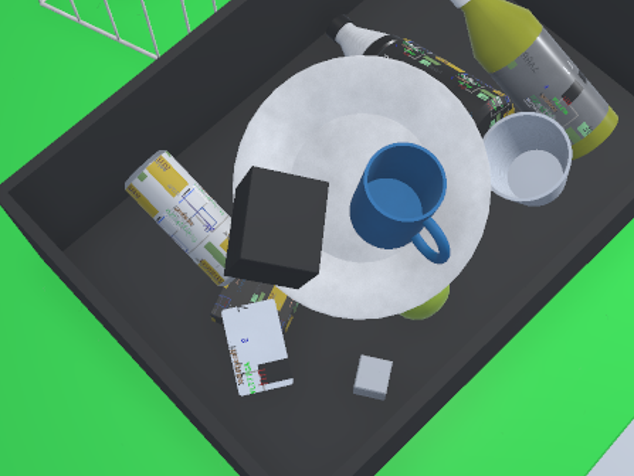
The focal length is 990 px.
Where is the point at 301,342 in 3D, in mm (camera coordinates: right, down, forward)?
(-16, 105, 995)

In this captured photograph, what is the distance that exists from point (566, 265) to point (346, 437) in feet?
0.894

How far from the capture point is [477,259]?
1.026 m

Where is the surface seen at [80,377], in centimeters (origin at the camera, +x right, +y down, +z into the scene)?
(-23.8, 14.0, 98.7)

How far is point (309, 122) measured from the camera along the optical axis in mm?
949

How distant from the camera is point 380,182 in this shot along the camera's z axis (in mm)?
923

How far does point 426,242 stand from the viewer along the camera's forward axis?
890 millimetres

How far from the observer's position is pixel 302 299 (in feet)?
3.098

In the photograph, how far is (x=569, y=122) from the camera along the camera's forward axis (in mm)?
928

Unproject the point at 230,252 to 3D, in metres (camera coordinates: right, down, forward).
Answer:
(-0.078, 0.013, 0.886)

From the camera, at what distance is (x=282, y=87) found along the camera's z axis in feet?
3.081

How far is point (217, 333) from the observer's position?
1000 mm

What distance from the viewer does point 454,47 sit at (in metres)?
1.120
